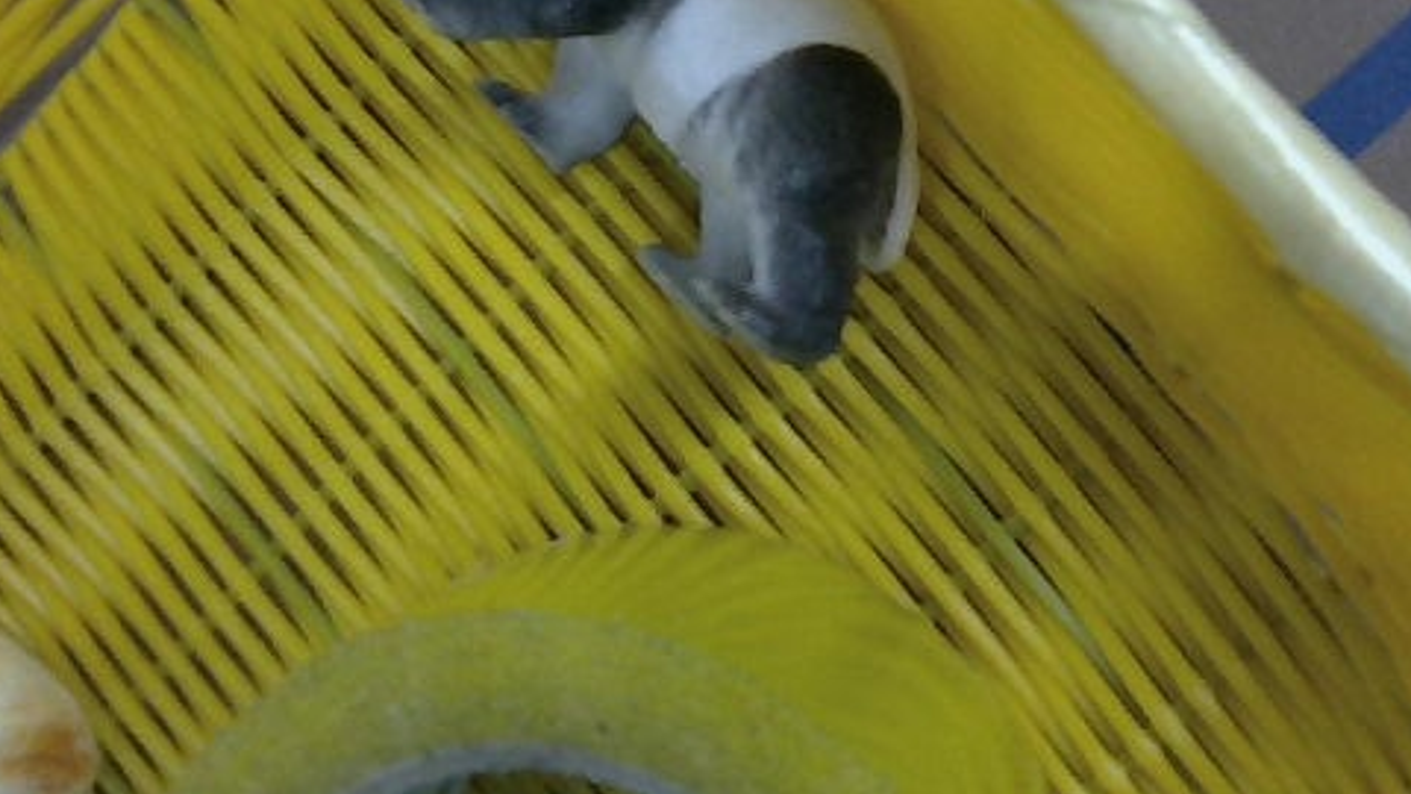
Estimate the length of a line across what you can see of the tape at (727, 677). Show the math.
True size ≈ 10.2 cm
Edges: (198, 757), (1033, 757)
Size in pixels = 1033 - 198 = 835 px
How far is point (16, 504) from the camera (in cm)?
21.1
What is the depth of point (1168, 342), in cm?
17.4
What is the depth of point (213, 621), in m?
0.210
